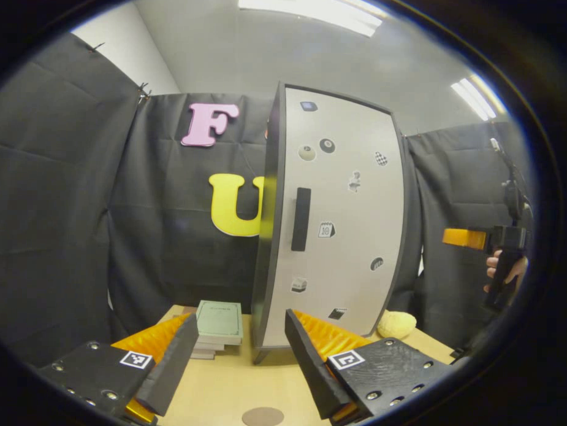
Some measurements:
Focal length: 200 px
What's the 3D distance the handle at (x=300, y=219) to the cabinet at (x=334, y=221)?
Best guess: 10.4 centimeters.
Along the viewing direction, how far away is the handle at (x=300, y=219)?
Roughly 38.6 centimeters from the viewpoint.
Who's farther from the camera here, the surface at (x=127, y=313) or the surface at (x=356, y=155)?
The surface at (x=127, y=313) is further.
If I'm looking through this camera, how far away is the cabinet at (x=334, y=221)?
Roughly 44.5 centimeters.
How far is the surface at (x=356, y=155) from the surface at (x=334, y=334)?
Close to 46.5 centimeters.
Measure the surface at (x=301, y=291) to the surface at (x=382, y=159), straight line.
I'd say 44.6 centimeters.
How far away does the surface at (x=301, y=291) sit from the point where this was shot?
It's 43.5 centimeters away.
